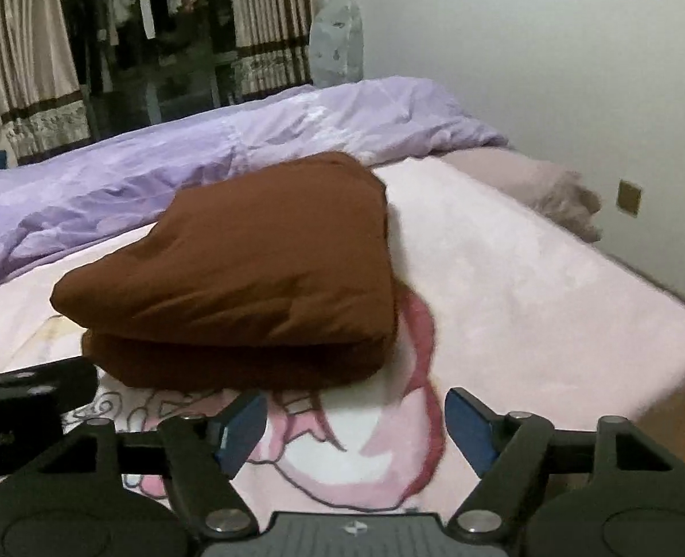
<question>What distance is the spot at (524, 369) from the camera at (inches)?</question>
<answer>The image puts the spot at (524, 369) at a depth of 11.6 inches.</answer>
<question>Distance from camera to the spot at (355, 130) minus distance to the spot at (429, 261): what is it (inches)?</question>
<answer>Compared with the spot at (429, 261), the spot at (355, 130) is farther from the lens by 15.4 inches.</answer>
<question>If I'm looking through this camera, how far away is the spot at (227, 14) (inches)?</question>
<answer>The z-distance from the camera to the spot at (227, 14) is 113.1 inches.</answer>
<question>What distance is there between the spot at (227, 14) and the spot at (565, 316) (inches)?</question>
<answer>The real-world distance between the spot at (227, 14) and the spot at (565, 316) is approximately 137.8 inches.</answer>
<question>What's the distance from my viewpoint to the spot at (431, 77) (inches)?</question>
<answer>The distance from the camera to the spot at (431, 77) is 71.9 inches.</answer>
